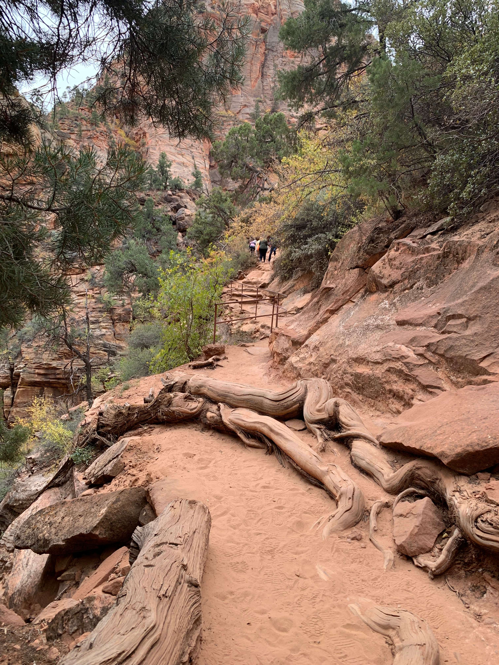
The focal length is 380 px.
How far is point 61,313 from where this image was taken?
3889mm

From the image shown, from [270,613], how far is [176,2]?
17.8 ft

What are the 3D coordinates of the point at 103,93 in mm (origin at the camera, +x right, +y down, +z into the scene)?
(-1687, -2771, 4438)

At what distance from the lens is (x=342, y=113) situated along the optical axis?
1024cm

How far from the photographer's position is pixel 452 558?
2.92 m

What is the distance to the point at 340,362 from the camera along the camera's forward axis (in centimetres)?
608

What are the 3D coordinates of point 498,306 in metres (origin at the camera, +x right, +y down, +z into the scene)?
(2.83, -0.29, 4.36)

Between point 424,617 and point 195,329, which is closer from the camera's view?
point 424,617

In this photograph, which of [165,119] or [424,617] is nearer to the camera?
[424,617]

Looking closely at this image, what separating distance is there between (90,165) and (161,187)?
30309 millimetres

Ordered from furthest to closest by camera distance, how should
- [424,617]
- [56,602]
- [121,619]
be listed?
1. [56,602]
2. [424,617]
3. [121,619]

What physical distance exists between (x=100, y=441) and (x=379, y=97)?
24.9 ft

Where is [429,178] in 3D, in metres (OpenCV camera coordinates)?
(2.88, -2.47, 6.15)

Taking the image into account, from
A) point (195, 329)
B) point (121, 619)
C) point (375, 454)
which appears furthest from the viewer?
point (195, 329)

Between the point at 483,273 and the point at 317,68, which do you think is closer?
the point at 483,273

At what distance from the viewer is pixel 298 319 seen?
30.3ft

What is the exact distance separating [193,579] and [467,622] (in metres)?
1.81

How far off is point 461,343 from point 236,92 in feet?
13.1

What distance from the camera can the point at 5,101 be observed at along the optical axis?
424 centimetres

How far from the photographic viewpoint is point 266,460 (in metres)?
5.14

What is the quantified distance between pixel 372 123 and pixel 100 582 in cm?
901

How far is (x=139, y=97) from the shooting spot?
15.3 feet

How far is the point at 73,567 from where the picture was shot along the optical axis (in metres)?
4.28
